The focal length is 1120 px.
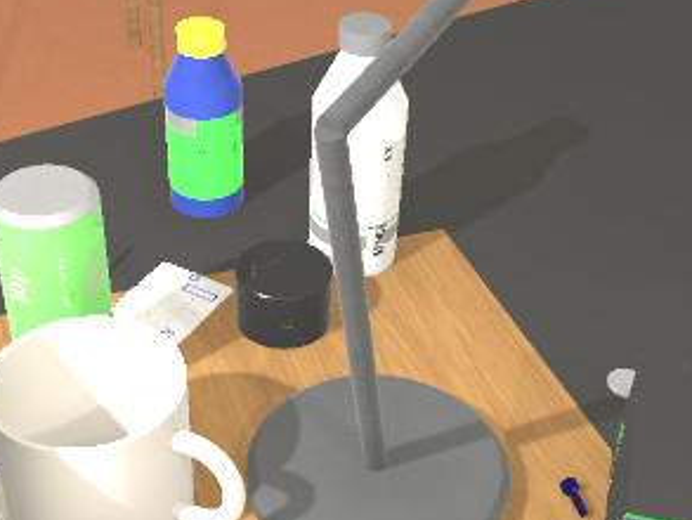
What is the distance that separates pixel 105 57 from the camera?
2.608 meters

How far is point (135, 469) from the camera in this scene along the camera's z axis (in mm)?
492

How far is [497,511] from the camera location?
1.797 feet

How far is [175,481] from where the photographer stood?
521 millimetres

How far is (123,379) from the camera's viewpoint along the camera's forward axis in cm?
56.6

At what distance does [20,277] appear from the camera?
544 mm

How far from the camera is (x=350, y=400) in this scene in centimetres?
60.2

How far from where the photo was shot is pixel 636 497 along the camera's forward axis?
18.84 inches
